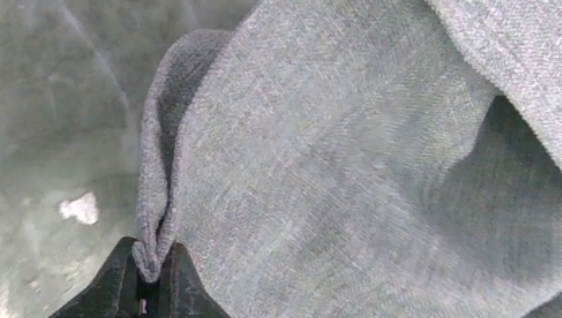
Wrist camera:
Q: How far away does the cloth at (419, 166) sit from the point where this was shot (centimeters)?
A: 21.2 cm
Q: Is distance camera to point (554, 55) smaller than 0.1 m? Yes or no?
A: No
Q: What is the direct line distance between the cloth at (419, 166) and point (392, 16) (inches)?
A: 2.2 in
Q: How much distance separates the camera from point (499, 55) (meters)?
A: 0.184 m
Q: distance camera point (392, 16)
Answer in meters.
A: 0.182 m
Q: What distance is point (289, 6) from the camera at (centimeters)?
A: 16.9 cm
